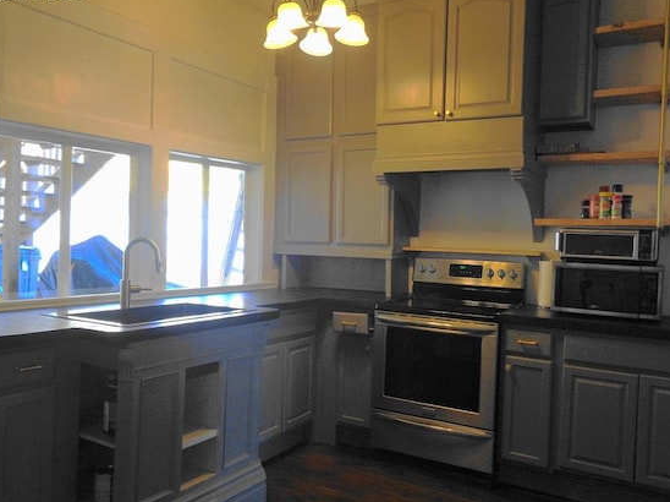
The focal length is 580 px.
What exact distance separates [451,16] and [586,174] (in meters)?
1.15

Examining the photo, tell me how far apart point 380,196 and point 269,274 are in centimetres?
97

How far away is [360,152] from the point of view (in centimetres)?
366

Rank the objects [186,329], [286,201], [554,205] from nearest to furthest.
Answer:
[186,329] → [554,205] → [286,201]

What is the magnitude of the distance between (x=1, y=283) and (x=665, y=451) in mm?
3051

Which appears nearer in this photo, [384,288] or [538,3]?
[538,3]

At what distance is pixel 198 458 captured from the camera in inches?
101

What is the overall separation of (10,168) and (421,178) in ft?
7.60

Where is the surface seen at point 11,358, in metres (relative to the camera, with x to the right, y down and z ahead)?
(-1.11, 0.37, 1.97)

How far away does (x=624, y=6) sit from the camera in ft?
10.4

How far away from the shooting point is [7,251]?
8.53ft

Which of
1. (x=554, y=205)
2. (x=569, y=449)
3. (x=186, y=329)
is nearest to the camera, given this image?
(x=186, y=329)

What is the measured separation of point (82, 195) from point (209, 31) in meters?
1.29

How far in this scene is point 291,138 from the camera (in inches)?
154

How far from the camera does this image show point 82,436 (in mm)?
2214

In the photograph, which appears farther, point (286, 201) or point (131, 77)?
point (286, 201)

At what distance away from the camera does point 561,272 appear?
2.97 metres

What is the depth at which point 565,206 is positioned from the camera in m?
3.31

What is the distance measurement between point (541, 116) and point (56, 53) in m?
2.45

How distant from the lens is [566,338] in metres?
2.75

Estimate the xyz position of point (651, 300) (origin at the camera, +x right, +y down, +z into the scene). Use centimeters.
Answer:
(149, 23, 275)

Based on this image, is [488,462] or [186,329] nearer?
[186,329]

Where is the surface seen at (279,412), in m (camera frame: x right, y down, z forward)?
(-0.31, 0.88, 3.16)
